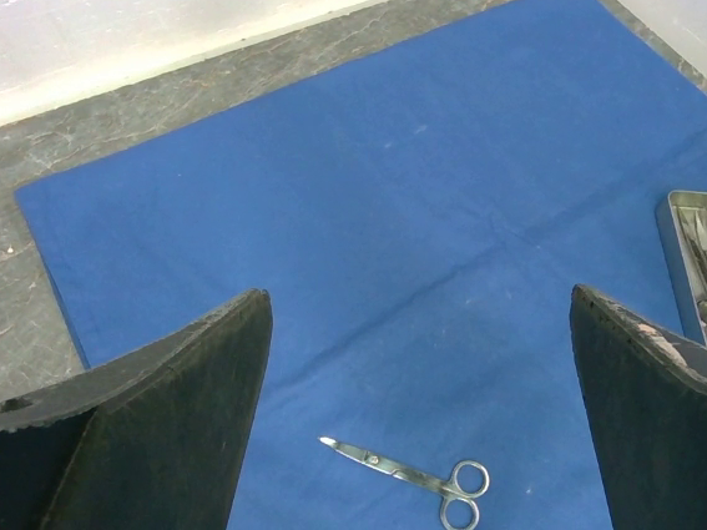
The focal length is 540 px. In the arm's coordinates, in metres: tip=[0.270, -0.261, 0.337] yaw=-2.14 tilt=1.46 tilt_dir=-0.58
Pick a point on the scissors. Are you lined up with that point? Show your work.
Scissors: at (449, 489)
Going straight down, the gripper lands at: (380, 478)
Error right in the image ~ 0.053 m
Error up in the image ~ -0.007 m
Image right, in the arm's axes = (cos(yaw), sin(yaw)) = (cos(-2.14), sin(-2.14)) = (-0.539, -0.842)
Image up, in the arm's axes = (-sin(yaw), cos(yaw)) = (0.842, -0.539)
Move = error right * image right + error up * image up = 0.053 * (-0.539, -0.842) + (-0.007) * (0.842, -0.539) = (-0.034, -0.041) m
Target = tip + move = (0.270, -0.261) + (-0.034, -0.041) = (0.236, -0.302) m
Distance to move = sqrt((-0.034)**2 + (-0.041)**2) = 0.053 m
Lined up (within 0.02 m)? 0.053 >= 0.02, so no
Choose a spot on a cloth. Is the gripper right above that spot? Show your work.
Cloth: at (434, 186)
Going straight down, the gripper lands at: (380, 478)
Error right in the image ~ 0.045 m
Error up in the image ~ 0.278 m
Image right, in the arm's axes = (cos(yaw), sin(yaw)) = (cos(-2.14), sin(-2.14)) = (-0.539, -0.842)
Image up, in the arm's axes = (-sin(yaw), cos(yaw)) = (0.842, -0.539)
Move = error right * image right + error up * image up = 0.045 * (-0.539, -0.842) + 0.278 * (0.842, -0.539) = (0.210, -0.188) m
Target = tip + move = (0.270, -0.261) + (0.210, -0.188) = (0.480, -0.449) m
Distance to move = sqrt(0.210**2 + (-0.188)**2) = 0.282 m
Lined up (within 0.02 m)? 0.282 >= 0.02, so no
